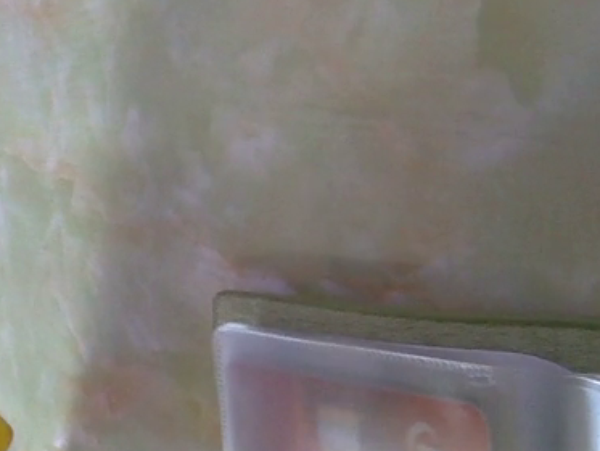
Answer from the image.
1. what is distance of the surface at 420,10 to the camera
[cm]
10.5 cm
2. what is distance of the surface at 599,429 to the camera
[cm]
8.4 cm
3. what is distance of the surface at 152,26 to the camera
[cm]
16.0 cm
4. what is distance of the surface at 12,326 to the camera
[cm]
26.6 cm
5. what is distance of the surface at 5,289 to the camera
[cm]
26.3 cm
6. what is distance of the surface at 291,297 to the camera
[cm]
13.6 cm
